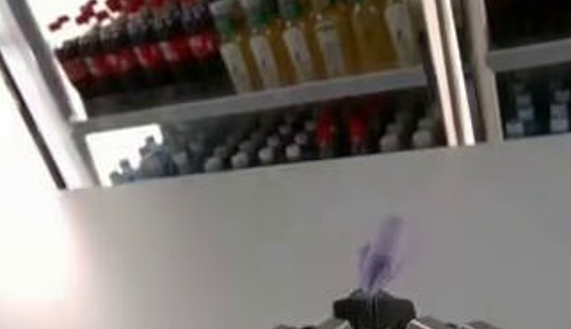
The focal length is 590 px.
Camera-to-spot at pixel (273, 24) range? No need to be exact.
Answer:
48 in
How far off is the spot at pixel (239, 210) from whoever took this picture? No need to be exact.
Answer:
24 in
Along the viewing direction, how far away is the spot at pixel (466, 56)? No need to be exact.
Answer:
41 in
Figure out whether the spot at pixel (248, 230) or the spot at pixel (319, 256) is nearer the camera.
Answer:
the spot at pixel (319, 256)
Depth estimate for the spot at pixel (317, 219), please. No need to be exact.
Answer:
22 in
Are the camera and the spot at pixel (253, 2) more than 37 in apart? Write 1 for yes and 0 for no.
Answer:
1
